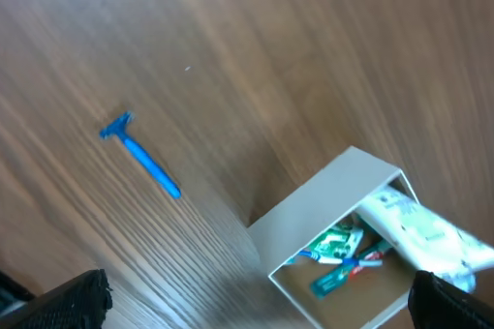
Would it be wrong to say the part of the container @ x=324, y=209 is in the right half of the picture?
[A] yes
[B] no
B
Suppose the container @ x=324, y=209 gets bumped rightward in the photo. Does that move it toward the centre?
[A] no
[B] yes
A
